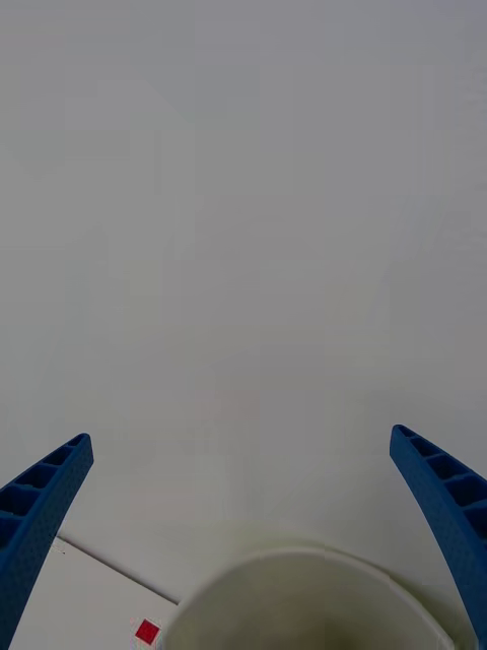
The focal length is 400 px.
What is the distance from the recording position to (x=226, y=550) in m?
0.379

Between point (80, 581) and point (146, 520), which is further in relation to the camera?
point (80, 581)

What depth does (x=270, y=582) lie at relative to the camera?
32.0 centimetres

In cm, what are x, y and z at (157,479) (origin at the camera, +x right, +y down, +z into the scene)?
(-7.8, 14.5, 38.0)

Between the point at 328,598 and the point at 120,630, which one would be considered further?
the point at 120,630

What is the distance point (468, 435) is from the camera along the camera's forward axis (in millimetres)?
210

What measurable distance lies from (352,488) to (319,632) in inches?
6.43

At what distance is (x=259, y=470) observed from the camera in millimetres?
297

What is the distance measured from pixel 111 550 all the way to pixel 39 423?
21.2cm

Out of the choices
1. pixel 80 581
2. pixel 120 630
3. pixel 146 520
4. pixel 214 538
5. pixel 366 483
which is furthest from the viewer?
pixel 80 581

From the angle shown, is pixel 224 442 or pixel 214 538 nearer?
pixel 224 442

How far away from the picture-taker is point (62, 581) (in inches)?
21.70

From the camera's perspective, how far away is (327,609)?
0.316 metres

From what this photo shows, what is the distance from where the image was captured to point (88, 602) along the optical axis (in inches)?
20.53

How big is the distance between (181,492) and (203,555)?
9.0 centimetres

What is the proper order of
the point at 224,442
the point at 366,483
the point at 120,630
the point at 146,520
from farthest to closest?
the point at 120,630, the point at 146,520, the point at 224,442, the point at 366,483

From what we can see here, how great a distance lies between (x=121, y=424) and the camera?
36.6cm

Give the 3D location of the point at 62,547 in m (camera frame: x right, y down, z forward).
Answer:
(-0.268, 0.333, 0.597)

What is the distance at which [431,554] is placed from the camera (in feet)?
0.834

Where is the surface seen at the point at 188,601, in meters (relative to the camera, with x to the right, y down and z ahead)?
(-0.040, 0.214, 0.308)

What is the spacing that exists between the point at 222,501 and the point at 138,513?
143mm

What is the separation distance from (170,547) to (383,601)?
237mm

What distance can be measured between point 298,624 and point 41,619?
0.378 meters
